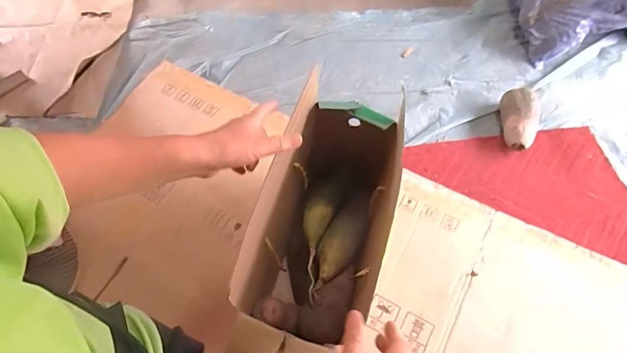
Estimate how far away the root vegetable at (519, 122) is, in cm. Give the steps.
Endpoints: (519, 87), (519, 150)
Real size ≈ 14.4 cm
Apparent size = 150 - 87 = 63 px
Focal length ≈ 390 px
Distance from the camera = focal length · real size / apparent size = 390 · 14.4 / 63 = 89.1 cm
